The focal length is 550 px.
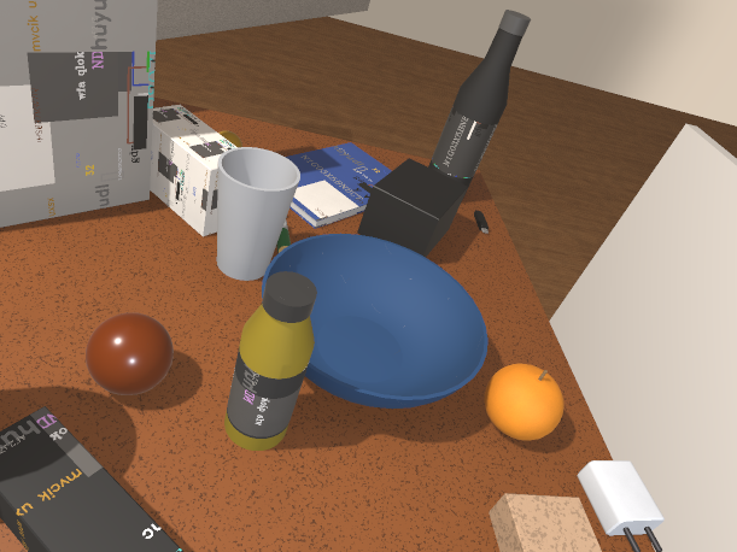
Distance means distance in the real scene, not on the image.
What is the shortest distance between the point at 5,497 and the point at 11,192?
285 mm

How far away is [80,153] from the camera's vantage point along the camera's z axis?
1.561 feet

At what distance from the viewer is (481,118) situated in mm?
660

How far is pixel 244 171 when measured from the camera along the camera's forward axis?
49.1cm

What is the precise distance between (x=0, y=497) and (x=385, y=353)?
29.4 cm

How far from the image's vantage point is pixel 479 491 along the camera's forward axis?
0.406 meters

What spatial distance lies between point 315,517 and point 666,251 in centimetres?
69.4

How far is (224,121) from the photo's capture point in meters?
0.736

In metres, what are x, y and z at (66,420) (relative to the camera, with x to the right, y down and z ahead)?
(-0.199, 0.095, 0.354)

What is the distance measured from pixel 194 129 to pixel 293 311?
0.313 metres

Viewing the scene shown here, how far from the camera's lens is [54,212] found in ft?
1.621

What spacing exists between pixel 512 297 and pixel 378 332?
0.187 m

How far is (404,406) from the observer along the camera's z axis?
39.3 centimetres

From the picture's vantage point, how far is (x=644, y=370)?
2.710ft

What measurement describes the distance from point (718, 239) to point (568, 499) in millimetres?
519

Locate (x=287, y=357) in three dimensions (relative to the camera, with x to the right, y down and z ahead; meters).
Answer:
(-0.048, 0.048, 0.322)

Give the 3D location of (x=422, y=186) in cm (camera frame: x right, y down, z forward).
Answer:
(5.9, -9.9, 61.1)

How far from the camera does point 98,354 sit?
0.347 meters
